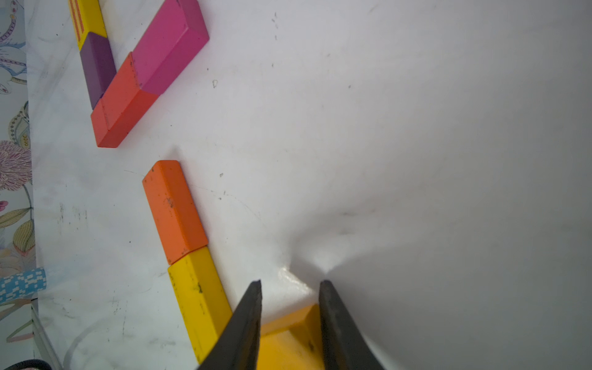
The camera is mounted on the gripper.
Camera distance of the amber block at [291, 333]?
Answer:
~8.8 cm
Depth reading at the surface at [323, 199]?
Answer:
~9.4 cm
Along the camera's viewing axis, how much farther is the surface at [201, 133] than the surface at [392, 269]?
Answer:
~5.0 cm
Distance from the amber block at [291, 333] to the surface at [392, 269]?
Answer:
~4.9 cm
